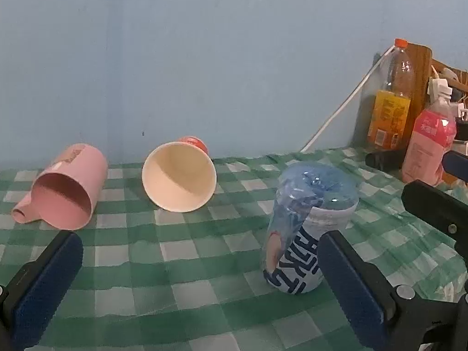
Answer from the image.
**Point to a pink mug. Answer in JSON.**
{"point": [67, 193]}

**Point to the pink bottle. Answer in JSON.**
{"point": [430, 143]}

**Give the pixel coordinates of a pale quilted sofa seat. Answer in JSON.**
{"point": null}

**Locate the green checked tablecloth and estimate the distance from the camera (inches). Answer in JSON.**
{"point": [164, 280], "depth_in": 9.3}

